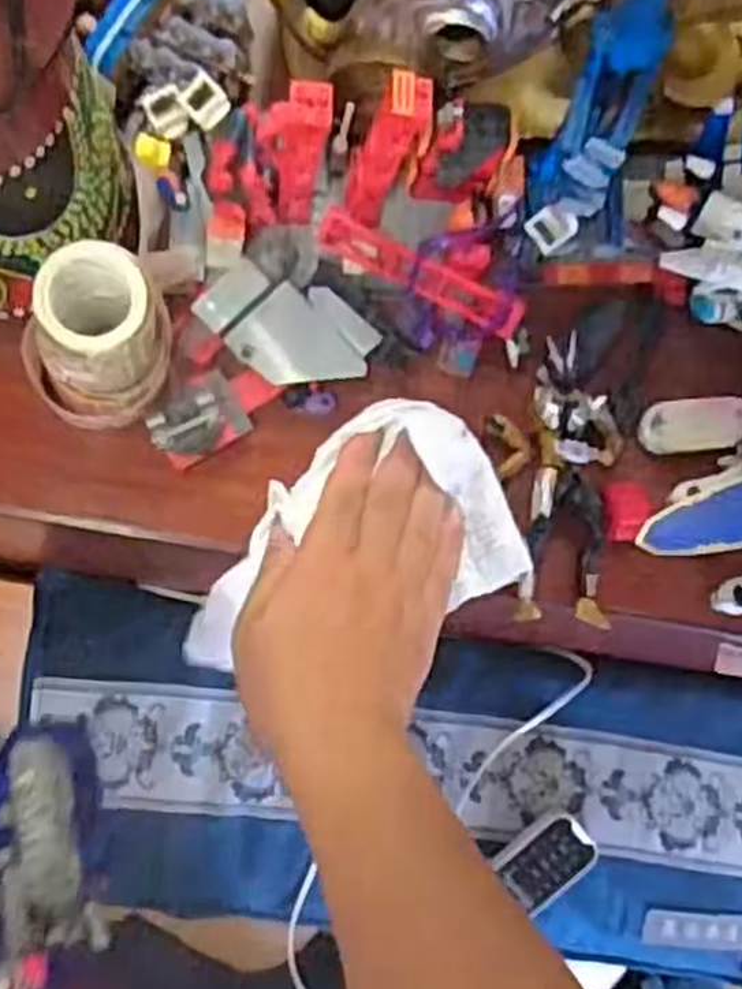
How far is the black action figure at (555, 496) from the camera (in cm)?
48.4
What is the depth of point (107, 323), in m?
0.402
